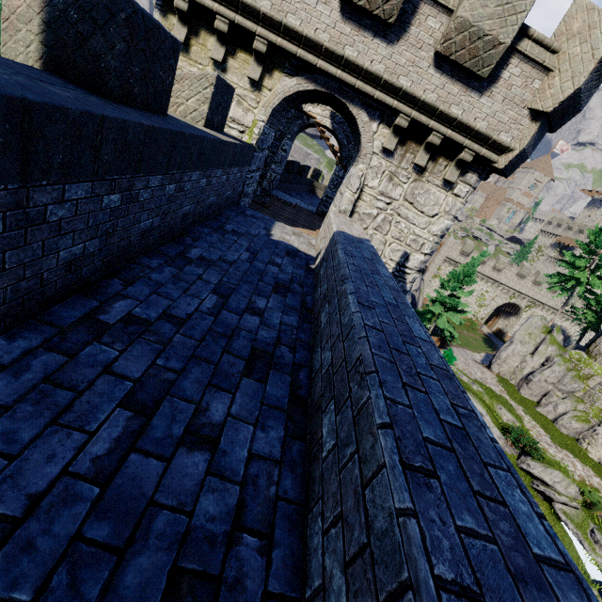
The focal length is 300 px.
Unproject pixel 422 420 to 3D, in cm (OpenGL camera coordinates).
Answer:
(75, -74, -186)

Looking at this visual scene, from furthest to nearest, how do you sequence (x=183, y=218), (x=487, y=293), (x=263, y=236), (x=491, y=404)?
1. (x=487, y=293)
2. (x=491, y=404)
3. (x=263, y=236)
4. (x=183, y=218)

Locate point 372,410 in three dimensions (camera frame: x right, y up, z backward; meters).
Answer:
(0.43, -0.66, -1.82)

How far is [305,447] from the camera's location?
262cm

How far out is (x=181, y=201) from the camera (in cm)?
482

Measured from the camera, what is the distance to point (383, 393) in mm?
1936

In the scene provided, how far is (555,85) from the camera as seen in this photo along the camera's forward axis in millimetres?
7082

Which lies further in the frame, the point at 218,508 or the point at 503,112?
the point at 503,112

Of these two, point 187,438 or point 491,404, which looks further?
point 491,404

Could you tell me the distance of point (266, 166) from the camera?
1614 centimetres

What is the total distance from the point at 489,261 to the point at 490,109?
4591 centimetres

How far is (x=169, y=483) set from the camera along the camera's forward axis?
1.95 meters

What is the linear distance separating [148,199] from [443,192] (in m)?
8.17

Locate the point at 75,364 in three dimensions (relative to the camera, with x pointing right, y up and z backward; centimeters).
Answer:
(-178, -50, -238)

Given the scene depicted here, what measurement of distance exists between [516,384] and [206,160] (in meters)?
32.1

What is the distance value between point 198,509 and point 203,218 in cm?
565

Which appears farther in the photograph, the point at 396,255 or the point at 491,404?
the point at 491,404

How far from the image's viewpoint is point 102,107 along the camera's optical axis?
8.80 ft

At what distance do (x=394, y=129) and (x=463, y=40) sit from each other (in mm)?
2129

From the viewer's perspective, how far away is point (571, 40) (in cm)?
688

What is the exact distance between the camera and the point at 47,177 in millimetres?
2186

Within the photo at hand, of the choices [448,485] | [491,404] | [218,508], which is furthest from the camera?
[491,404]

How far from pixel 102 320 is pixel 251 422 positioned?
175 cm
